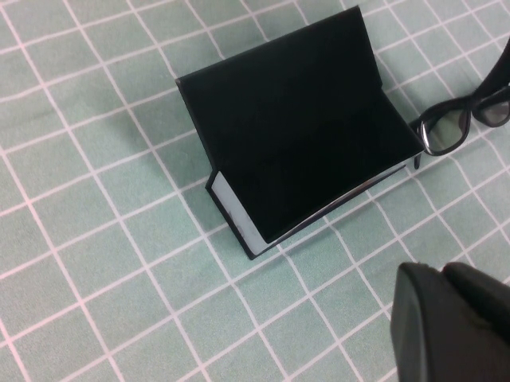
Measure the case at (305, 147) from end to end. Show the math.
True size ~ 12.5 cm
Edges: (258, 46), (333, 206)
Size in the image = sqrt((333 - 258)**2 + (206 - 46)**2) = 177 px
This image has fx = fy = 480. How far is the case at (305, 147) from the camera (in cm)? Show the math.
Depth = focal length * true size / size in the image = 480 * 12.5 / 177 = 33.9 cm
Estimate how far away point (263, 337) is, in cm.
34.2
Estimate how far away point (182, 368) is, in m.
0.321
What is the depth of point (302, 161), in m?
0.352
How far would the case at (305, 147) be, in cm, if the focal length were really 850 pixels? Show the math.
Depth = focal length * true size / size in the image = 850 * 12.5 / 177 = 60.0 cm
